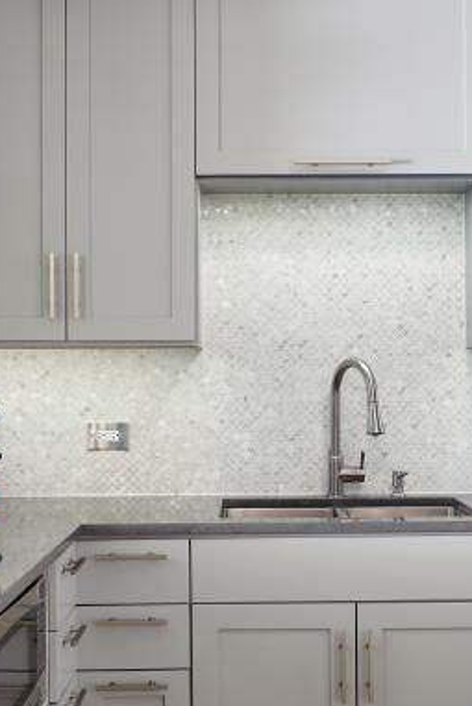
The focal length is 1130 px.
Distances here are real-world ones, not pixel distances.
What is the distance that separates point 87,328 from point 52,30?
79cm

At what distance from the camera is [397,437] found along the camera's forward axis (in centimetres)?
328

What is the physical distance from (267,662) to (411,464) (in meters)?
0.79

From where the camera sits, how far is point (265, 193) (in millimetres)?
3264

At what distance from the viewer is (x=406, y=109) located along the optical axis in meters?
2.98

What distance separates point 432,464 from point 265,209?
89 cm

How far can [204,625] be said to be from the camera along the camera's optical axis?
9.10ft

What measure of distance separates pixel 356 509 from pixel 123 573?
0.74 meters

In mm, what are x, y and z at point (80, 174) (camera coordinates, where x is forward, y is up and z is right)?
(2995, 470, -407)

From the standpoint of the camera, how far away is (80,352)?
10.8 feet

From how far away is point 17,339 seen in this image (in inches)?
118

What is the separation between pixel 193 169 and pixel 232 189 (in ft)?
0.78

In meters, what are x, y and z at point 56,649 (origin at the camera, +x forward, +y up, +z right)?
(2.52, -0.66, -0.39)

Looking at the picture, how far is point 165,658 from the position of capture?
278cm

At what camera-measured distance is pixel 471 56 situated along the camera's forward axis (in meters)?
2.97

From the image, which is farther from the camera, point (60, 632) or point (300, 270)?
point (300, 270)

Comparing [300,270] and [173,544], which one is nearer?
[173,544]

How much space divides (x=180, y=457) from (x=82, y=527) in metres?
0.56

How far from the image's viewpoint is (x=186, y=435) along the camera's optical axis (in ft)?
10.8

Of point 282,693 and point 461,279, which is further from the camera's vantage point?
point 461,279

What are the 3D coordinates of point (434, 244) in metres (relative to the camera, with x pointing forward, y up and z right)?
(3.28, 0.32, 0.58)
